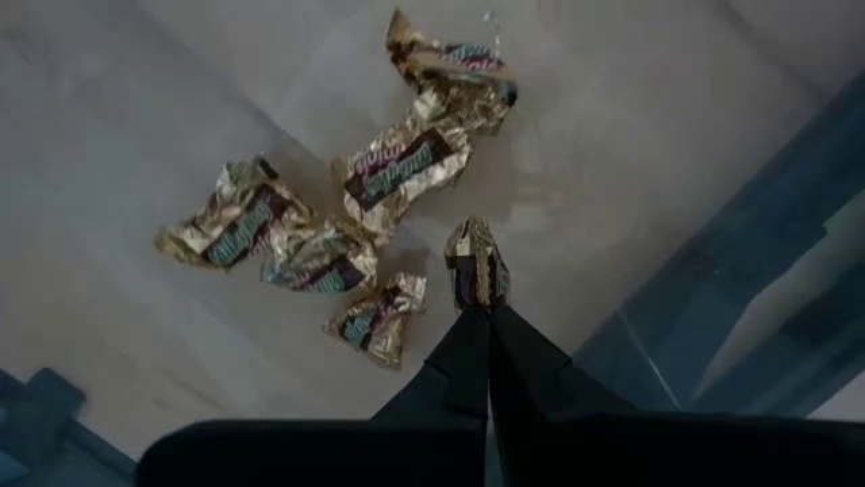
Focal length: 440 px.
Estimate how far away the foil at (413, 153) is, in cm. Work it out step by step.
Physical span ≈ 4.9 cm
Endpoints: (347, 212), (452, 120)
Span in the image = √((452 − 347)² + (212 − 120)²) = 140 px
Depth = focal length × physical span ÷ span in the image = 440 × 4.9 ÷ 140 = 15.4 cm
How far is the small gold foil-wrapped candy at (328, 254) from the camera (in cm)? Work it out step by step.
Physical span ≈ 4.1 cm
Endpoints: (268, 254), (376, 254)
Span in the image = 376 − 268 = 108 px
Depth = focal length × physical span ÷ span in the image = 440 × 4.1 ÷ 108 = 16.7 cm
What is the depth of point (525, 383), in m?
0.07
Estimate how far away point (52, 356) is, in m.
0.22
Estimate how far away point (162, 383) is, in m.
0.22
